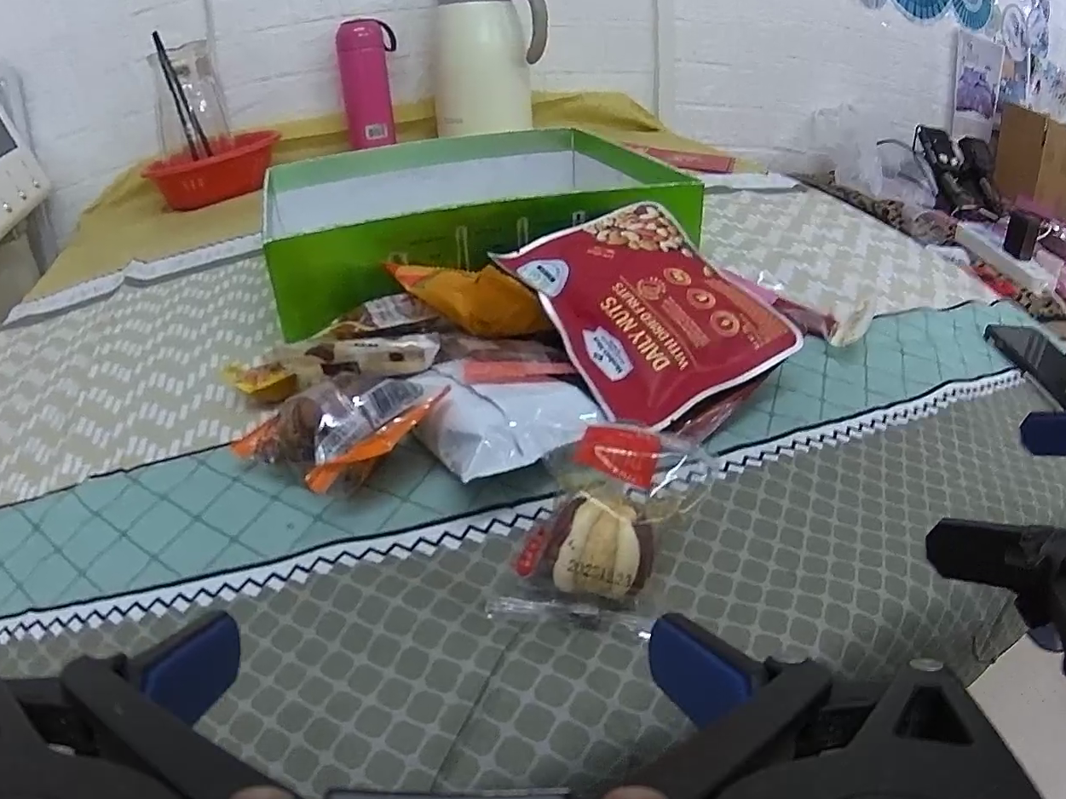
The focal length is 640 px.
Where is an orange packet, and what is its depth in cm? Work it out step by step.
Pixel: (486, 303)
Endpoints: (467, 331), (470, 272)
Span in pixels = sqrt((470 - 467)^2 + (331 - 272)^2) = 59 px
Real span: about 3.0 cm
Depth = focal length * real span / span in pixels = 640 * 3.0 / 59 = 32.5 cm
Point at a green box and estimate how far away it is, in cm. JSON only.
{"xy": [415, 222], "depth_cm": 34.0}
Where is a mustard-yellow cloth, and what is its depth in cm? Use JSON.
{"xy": [126, 226], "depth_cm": 67.1}
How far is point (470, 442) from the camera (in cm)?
24.6
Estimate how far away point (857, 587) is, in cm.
19.8
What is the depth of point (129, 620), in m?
0.218
